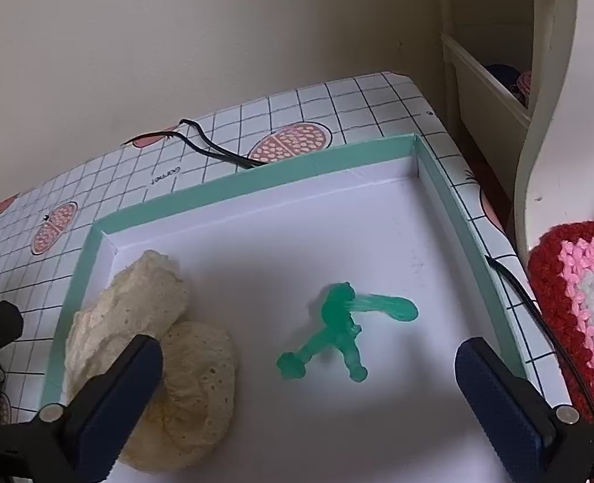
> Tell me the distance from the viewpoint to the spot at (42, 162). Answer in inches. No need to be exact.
About 18 inches.
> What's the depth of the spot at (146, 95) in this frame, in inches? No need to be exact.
About 16 inches.
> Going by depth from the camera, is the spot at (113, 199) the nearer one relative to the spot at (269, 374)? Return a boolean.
False
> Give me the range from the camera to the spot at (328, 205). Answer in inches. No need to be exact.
About 8 inches.
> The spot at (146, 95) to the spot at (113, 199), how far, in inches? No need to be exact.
About 7 inches.
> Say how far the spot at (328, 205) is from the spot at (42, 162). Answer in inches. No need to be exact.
About 20 inches.
